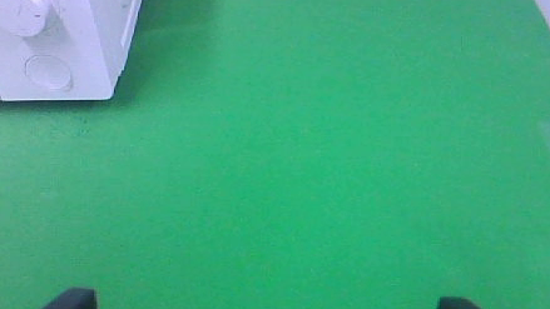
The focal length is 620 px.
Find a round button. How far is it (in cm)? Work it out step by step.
Pixel: (49, 71)
Opposite edges: (25, 73), (70, 73)
Size in the image = 70 - 25 = 45 px
Physical size ~ 3.5 cm
Distance from the camera = focal length * physical size / size in the image = 620 * 3.5 / 45 = 48.2 cm
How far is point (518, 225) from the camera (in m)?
0.46
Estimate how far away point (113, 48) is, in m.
0.51
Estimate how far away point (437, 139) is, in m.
0.51
